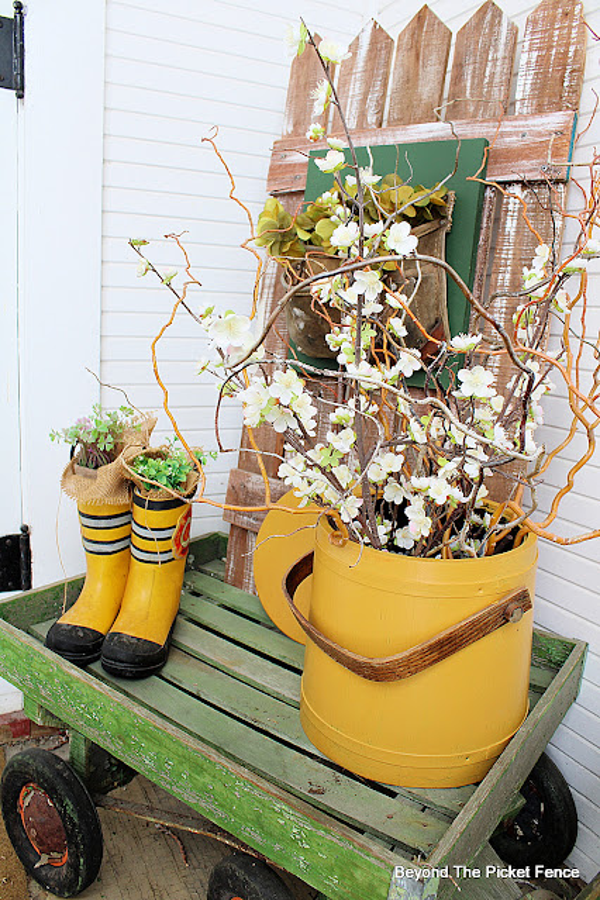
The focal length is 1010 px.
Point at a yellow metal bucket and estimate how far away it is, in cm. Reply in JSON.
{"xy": [424, 702], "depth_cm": 117.4}
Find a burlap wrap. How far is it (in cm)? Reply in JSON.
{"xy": [109, 473], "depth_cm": 146.8}
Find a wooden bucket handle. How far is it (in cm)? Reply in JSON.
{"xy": [416, 652], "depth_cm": 113.5}
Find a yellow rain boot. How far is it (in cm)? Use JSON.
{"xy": [150, 588], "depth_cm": 150.4}
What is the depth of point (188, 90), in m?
1.735
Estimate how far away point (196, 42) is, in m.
1.728
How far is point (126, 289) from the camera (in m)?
1.748
